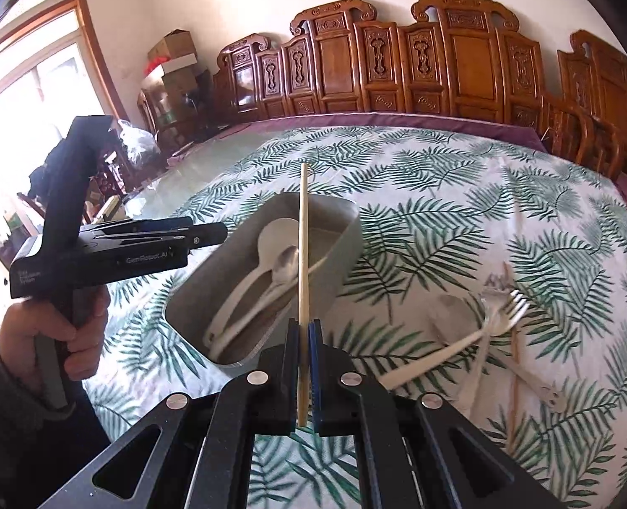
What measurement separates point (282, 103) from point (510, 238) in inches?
59.66

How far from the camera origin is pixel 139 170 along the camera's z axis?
1439 mm

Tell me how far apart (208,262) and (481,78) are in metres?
1.248

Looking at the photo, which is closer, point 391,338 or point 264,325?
point 391,338

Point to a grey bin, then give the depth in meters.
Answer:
(347,233), 0.234 meters

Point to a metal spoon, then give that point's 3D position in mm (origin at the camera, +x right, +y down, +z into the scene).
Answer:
(286, 259), at (-29, 5, 270)

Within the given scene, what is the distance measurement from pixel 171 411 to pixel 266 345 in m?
0.113

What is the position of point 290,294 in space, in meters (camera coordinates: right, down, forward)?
(-0.023, 0.040, 0.257)

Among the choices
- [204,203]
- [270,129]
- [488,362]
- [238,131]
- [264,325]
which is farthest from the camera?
[238,131]

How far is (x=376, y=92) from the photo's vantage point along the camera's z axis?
106.4cm

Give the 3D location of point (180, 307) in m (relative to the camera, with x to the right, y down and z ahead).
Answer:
(-0.131, 0.051, 0.227)

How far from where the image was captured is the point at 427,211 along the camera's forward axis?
311mm

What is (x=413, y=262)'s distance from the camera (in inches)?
10.10

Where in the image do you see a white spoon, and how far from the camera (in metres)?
[452, 317], 0.201 metres

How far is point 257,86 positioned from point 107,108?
1283mm

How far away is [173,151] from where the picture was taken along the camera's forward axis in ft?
4.889

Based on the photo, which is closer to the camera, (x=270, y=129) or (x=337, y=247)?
(x=337, y=247)

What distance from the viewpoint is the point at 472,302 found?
0.672 feet

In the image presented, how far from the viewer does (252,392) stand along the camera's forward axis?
0.070m

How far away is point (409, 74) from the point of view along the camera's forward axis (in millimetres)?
927

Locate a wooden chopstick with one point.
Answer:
(303, 249)
